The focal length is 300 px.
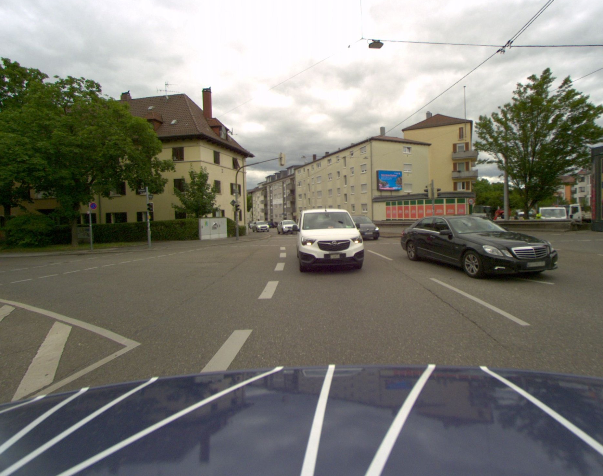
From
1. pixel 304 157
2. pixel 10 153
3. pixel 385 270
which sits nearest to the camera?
pixel 385 270

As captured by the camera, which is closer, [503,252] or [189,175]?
[503,252]

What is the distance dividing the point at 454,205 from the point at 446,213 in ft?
3.87

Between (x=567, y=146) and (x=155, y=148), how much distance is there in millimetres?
28320

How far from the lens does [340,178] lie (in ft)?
161

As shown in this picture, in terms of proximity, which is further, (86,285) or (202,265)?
(202,265)

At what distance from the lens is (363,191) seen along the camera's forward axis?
43.1 meters

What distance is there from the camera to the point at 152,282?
9.01m

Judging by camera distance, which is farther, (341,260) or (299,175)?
(299,175)

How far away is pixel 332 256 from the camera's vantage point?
828 centimetres

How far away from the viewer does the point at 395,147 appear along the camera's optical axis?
40.8m

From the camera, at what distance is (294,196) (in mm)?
69056

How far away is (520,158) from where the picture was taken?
62.9 feet

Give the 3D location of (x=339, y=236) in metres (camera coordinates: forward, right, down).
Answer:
(8.56, 1.17, -0.07)

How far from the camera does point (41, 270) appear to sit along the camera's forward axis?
13.9m

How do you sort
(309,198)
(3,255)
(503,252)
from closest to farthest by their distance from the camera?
(503,252) → (3,255) → (309,198)

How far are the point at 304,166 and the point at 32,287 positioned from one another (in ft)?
188

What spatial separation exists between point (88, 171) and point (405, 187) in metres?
36.6

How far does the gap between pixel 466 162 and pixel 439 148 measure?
4552 millimetres

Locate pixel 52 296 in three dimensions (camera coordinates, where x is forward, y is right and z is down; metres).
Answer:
(7.95, -5.92, 1.38)

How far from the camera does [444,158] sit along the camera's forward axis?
42219mm

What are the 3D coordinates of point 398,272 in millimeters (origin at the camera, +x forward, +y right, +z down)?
(8009, 2736, 937)

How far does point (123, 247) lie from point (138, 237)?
16.4ft
